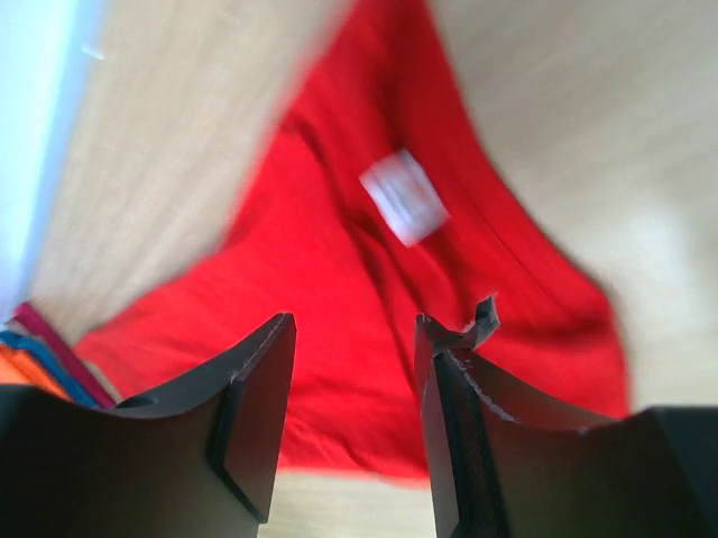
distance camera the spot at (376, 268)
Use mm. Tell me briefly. Around 217 mm.
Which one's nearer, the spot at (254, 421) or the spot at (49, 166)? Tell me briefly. Closer: the spot at (254, 421)
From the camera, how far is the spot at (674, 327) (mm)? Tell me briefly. The depth is 166 mm.
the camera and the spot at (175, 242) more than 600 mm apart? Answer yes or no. No.
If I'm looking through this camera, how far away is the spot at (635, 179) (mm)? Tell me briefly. Somewhere near 149 mm.
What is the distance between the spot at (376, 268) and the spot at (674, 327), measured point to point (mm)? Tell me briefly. Estimated: 125 mm.
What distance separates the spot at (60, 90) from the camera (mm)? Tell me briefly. Approximately 307 mm.
